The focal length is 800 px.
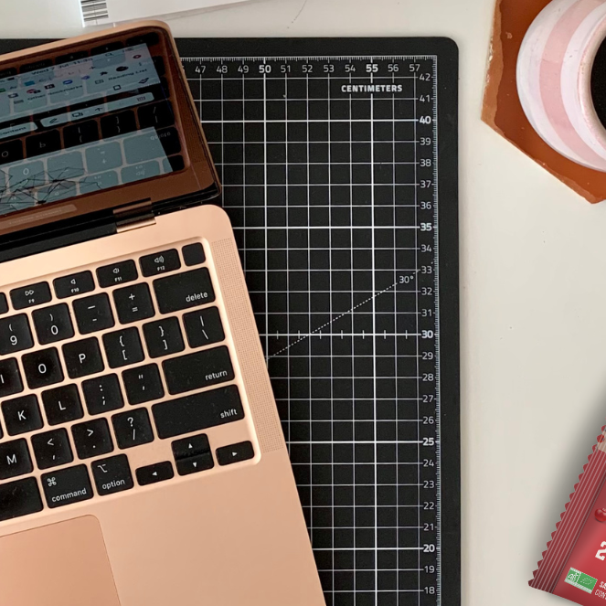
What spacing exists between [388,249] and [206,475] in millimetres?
211

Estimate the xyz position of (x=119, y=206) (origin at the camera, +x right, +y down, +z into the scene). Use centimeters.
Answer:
(-12, -6, 52)

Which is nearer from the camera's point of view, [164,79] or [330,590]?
[164,79]

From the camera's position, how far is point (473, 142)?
597 mm

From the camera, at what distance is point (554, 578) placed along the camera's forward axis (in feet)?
2.03

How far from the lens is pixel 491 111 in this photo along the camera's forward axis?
59 centimetres

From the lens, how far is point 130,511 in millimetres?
550

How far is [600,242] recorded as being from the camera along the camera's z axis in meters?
0.61

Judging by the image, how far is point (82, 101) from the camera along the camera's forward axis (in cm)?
49

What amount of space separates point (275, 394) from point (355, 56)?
0.86 feet

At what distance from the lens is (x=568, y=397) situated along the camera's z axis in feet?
2.02

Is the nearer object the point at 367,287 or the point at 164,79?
the point at 164,79

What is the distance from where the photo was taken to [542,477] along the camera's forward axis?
620 mm

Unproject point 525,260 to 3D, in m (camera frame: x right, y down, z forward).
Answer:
(0.17, -0.03, 0.61)

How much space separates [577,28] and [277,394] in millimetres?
332

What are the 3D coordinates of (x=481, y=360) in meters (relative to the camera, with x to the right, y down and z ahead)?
(0.14, 0.04, 0.61)

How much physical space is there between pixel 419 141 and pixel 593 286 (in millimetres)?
173

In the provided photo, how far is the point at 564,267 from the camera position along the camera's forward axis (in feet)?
1.99

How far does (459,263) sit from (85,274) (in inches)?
10.8

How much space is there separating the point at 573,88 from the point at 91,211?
32 centimetres
